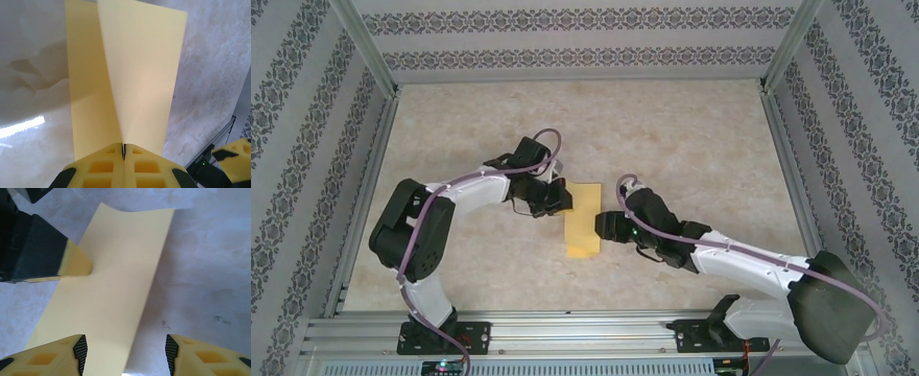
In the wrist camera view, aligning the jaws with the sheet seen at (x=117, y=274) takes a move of 0.009 meters to the left and 0.008 meters up.
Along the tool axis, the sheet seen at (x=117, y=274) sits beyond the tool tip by 0.089 meters.
